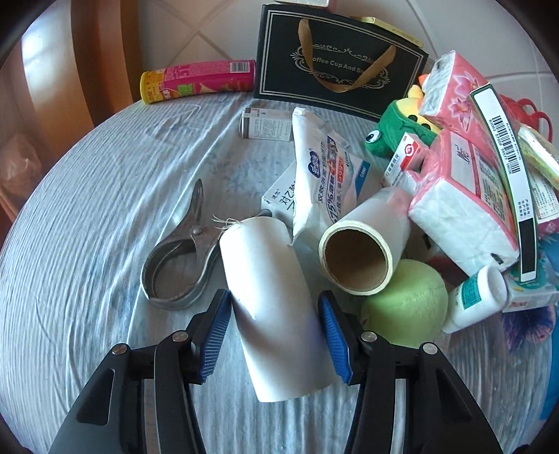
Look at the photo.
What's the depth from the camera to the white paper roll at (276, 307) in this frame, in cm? 10.1 cm.
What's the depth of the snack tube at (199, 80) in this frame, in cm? 28.0 cm.
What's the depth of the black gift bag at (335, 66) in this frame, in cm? 25.4 cm.
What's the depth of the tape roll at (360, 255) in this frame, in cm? 12.4 cm.
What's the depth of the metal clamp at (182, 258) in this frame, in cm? 14.9 cm.
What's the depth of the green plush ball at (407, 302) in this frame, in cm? 10.6 cm.
